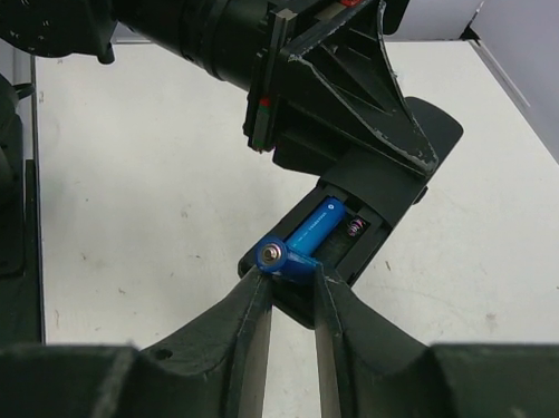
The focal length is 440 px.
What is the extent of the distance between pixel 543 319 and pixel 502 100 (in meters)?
0.384

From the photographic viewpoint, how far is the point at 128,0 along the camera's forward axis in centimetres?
25.1

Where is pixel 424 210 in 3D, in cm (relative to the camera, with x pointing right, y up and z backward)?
(18.3, -0.2, -54.6)

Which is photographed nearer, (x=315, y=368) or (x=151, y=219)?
(x=315, y=368)

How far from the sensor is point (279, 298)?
14.8cm

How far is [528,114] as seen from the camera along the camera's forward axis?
0.707 metres

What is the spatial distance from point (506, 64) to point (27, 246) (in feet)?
2.587

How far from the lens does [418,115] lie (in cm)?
22.8

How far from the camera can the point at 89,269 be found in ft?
1.397

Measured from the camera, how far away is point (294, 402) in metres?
0.389

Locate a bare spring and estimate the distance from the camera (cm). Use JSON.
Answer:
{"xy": [355, 225], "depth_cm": 17.5}

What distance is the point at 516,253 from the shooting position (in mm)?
535

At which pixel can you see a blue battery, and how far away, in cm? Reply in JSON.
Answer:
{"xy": [308, 235], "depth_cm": 16.5}

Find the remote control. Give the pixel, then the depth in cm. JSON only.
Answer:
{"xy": [436, 134], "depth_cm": 22.1}

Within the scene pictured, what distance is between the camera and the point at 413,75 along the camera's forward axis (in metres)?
0.700

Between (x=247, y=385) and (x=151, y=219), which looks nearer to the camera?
(x=247, y=385)

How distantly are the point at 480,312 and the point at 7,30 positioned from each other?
0.489 m

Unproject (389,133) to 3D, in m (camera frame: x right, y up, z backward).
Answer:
(0.051, 0.035, -0.200)

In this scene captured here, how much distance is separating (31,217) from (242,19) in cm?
32.7

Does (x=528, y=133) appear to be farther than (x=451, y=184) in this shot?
Yes
